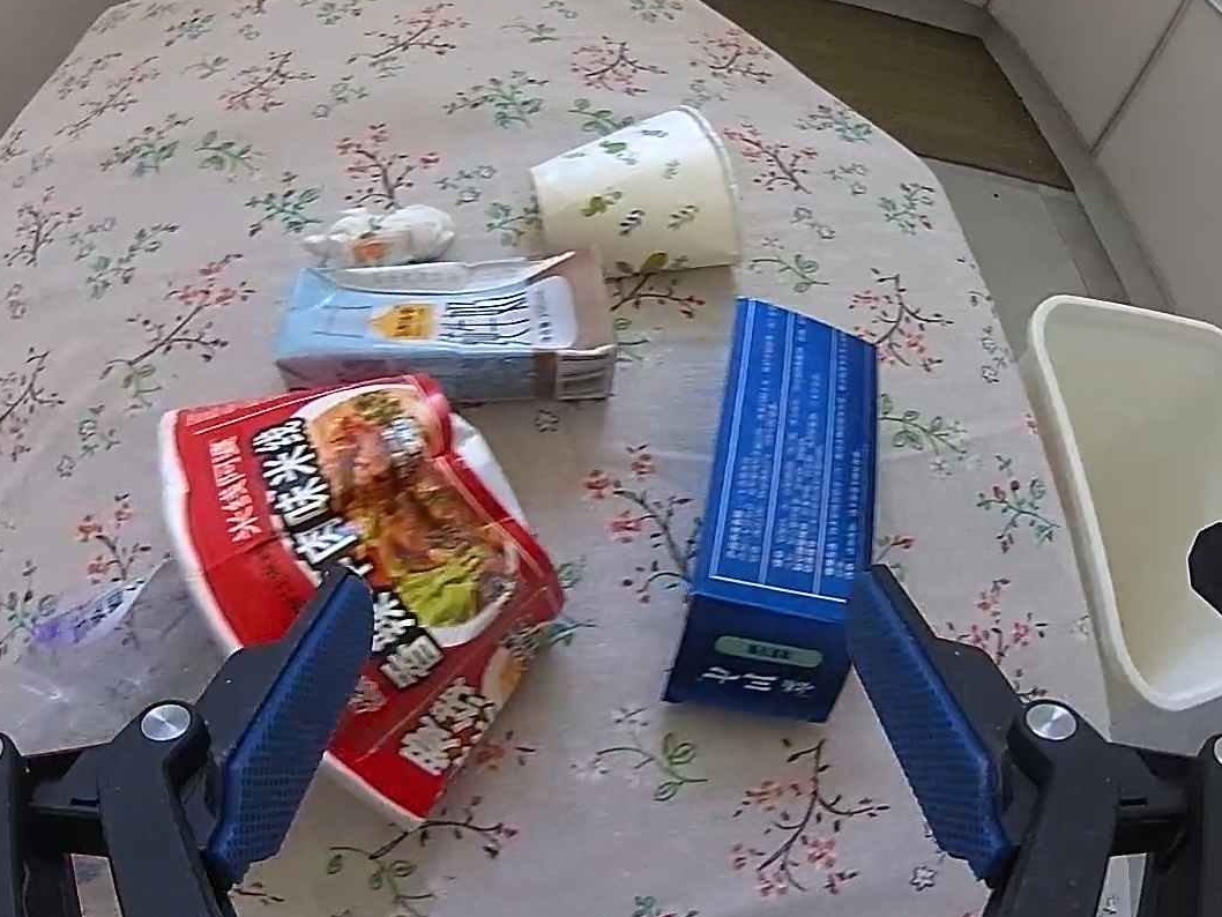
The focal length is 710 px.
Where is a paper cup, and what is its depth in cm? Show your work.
Location: (648, 194)
Opposite edges: (541, 218), (733, 181)
Span in pixels = sqrt((733 - 541)^2 + (218 - 181)^2) = 196 px
True span ≈ 8.1 cm
Distance = focal length * true span / span in pixels = 710 * 8.1 / 196 = 29.3 cm
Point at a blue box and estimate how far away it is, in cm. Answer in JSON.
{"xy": [789, 513], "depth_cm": 21.0}
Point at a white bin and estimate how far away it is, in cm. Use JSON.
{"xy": [1155, 418], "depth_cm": 39.4}
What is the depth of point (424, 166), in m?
0.327
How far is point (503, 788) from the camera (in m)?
0.194
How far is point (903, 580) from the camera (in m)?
0.245
